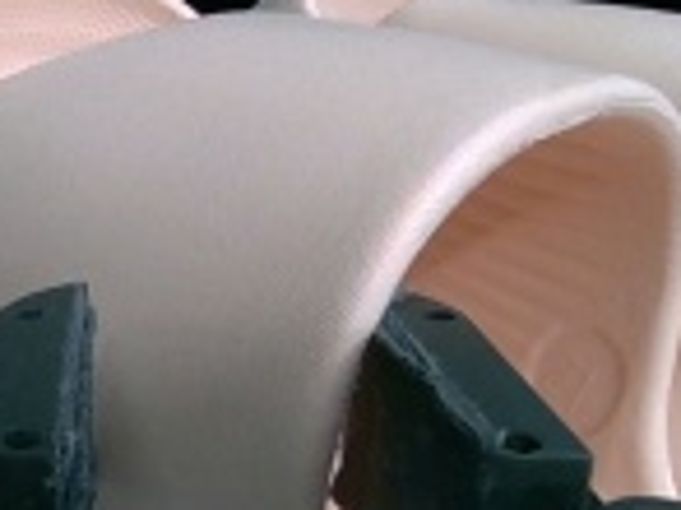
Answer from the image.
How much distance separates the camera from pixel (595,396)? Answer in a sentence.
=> Pixel (595,396) appears at a camera distance of 147 mm.
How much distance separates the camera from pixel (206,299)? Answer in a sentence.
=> Pixel (206,299) appears at a camera distance of 86 mm.
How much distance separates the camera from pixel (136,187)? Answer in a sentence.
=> Pixel (136,187) appears at a camera distance of 96 mm.
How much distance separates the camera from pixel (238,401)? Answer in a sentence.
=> Pixel (238,401) appears at a camera distance of 82 mm.
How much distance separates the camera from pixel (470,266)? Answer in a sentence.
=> Pixel (470,266) appears at a camera distance of 169 mm.
